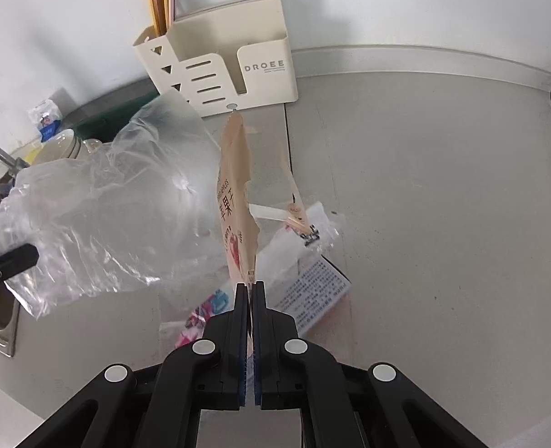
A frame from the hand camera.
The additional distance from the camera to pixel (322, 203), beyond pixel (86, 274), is 16 cm.
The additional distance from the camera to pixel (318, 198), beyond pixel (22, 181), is 17 cm.
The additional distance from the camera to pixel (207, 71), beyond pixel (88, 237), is 18 cm.
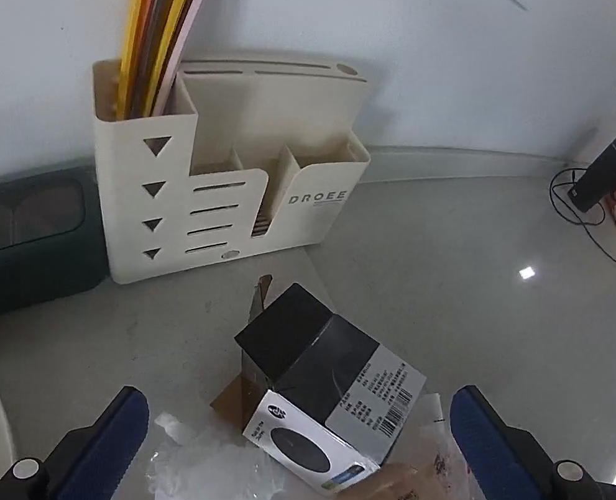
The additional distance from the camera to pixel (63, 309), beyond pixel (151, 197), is 4 cm.
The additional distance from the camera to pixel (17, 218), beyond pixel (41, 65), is 3 cm.
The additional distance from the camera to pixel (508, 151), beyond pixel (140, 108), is 39 cm.
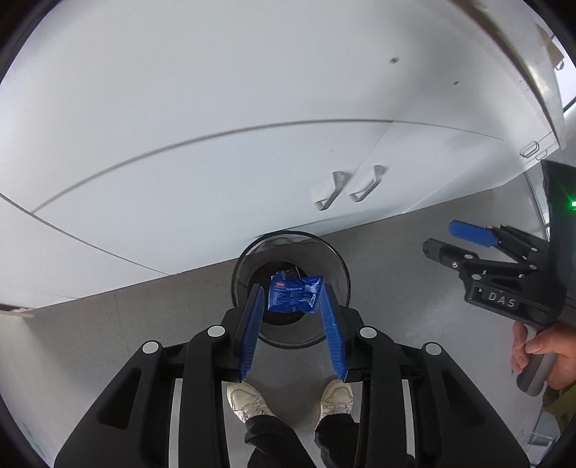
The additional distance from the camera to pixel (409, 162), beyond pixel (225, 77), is 21 cm.
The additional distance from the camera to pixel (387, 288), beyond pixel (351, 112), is 59 cm.
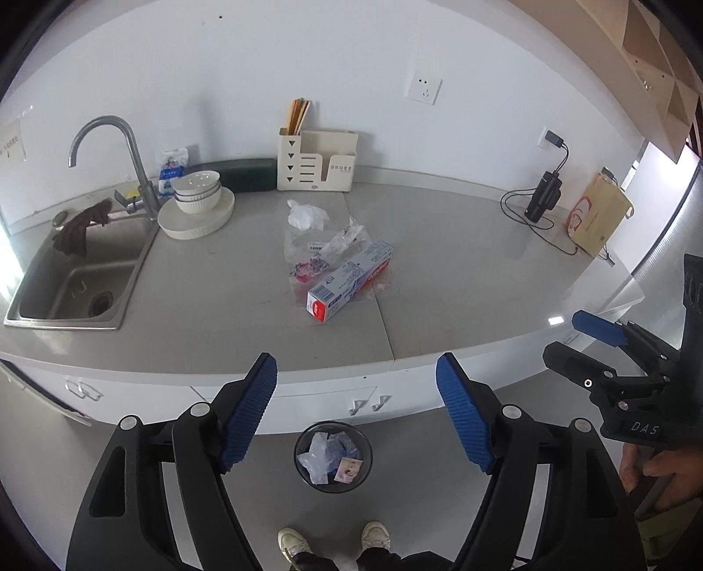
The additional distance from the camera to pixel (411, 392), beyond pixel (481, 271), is 10 cm.
